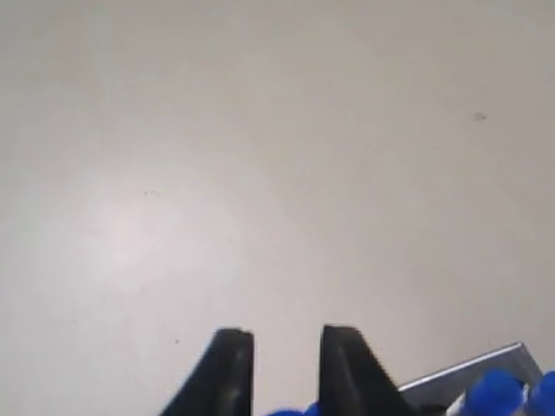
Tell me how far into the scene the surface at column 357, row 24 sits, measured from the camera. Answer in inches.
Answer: Depth: 20 in.
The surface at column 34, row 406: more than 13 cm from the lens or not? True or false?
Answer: true
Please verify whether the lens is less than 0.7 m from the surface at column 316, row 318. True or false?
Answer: true
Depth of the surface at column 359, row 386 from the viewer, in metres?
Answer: Roughly 0.10 m from the viewpoint.
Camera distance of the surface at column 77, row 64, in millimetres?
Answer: 484 mm, roughly.
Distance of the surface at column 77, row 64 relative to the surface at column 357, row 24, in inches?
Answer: Roughly 8 in in a straight line.
